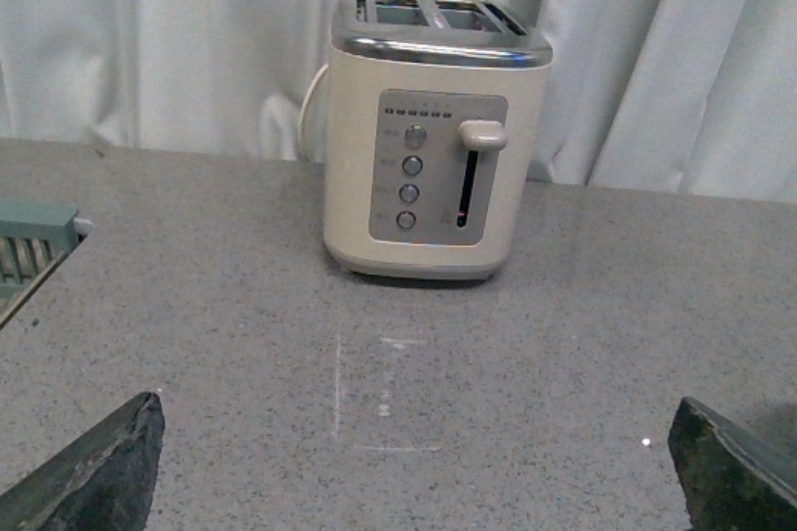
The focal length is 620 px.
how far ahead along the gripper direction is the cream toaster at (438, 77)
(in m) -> 0.340 m
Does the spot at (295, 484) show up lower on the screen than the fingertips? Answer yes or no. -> Yes
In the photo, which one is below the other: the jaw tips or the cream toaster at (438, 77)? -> The jaw tips
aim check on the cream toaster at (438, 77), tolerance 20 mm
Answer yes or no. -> No
